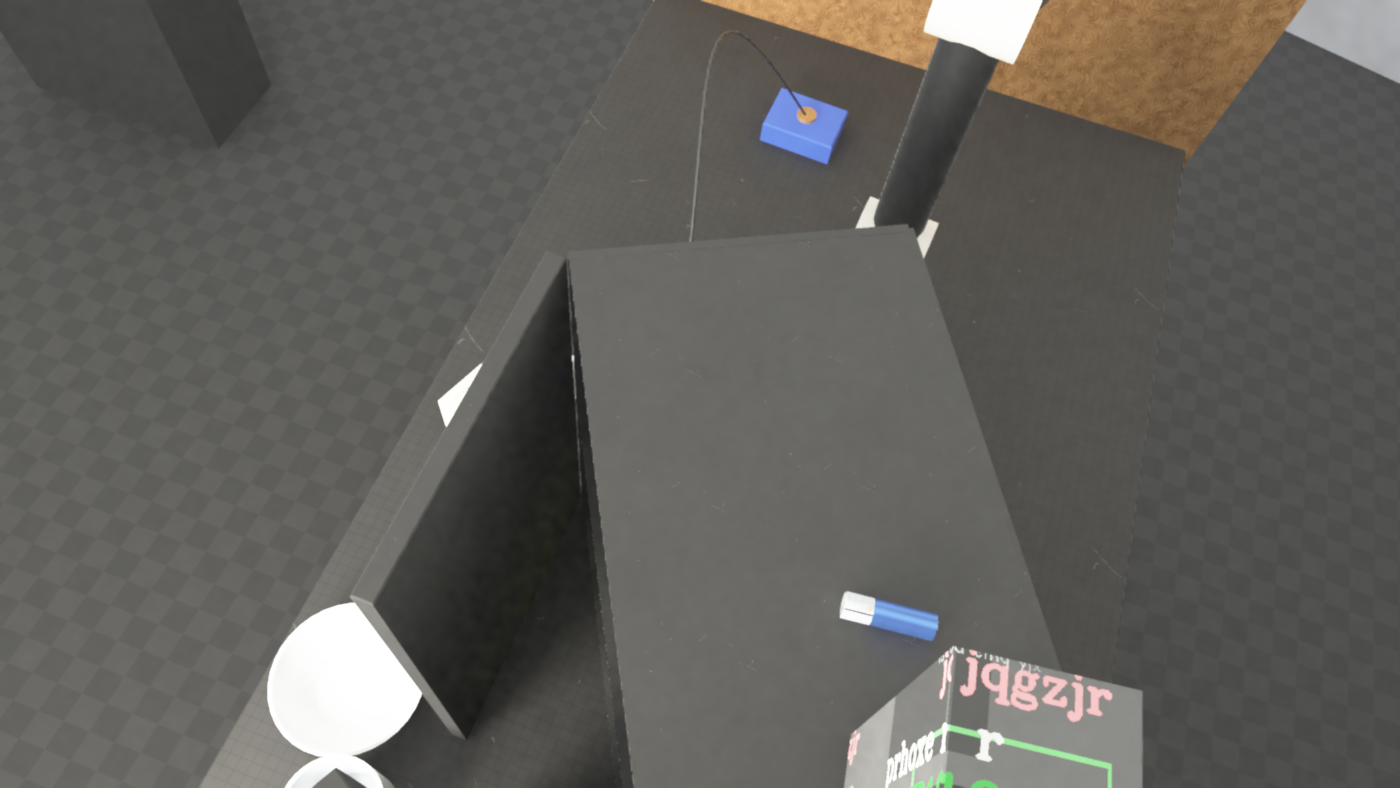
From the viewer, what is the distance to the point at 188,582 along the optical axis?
1.763m

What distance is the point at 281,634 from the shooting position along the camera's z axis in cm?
173.2

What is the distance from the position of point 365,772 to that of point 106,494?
4.271 feet

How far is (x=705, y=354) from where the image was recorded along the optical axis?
604mm

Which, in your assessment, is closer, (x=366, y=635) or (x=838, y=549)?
(x=838, y=549)

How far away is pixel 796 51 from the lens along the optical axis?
1310 mm

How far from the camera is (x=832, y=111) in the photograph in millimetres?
1219

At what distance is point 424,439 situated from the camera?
3.254ft

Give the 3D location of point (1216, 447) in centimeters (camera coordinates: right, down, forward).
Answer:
(108.9, 11.3, 207.6)

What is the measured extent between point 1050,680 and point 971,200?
94.7 centimetres

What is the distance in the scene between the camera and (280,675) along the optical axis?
2.756 feet

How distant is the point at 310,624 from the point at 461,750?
17.1 cm

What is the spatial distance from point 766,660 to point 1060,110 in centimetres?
103.0

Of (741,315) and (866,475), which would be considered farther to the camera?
(741,315)

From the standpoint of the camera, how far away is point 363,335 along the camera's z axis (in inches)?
80.32

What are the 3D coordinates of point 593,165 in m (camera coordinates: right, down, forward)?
(-0.128, -0.275, 1.185)

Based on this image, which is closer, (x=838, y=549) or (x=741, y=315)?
(x=838, y=549)
